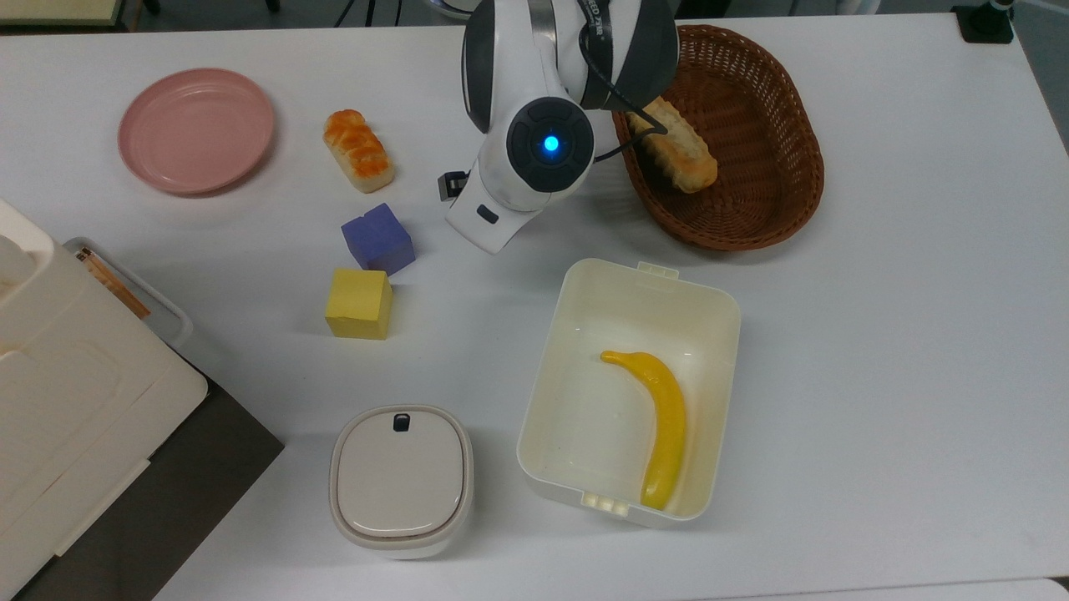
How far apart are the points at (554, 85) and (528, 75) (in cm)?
2.2
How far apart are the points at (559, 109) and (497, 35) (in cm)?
8.5
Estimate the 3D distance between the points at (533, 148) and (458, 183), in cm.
24.9
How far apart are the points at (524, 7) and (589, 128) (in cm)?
11.6
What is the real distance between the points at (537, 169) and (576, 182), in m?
0.039
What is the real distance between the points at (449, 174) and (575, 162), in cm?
25.6
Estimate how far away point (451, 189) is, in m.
0.800
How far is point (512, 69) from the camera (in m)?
0.580
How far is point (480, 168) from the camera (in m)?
0.678
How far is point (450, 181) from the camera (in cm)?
80.0
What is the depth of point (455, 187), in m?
0.803
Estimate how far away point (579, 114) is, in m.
0.569
